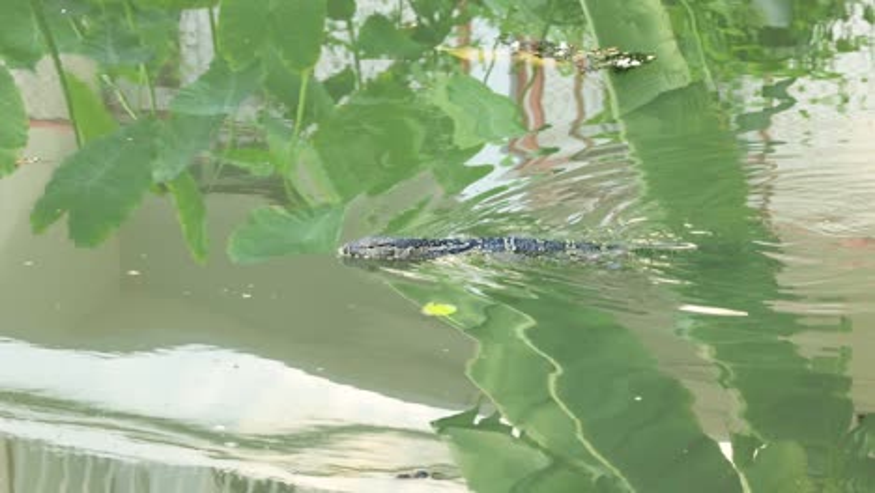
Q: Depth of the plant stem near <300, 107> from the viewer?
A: 3.5 metres
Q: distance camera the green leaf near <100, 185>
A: 3.4 metres
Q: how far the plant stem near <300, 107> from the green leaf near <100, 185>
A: 0.3 metres
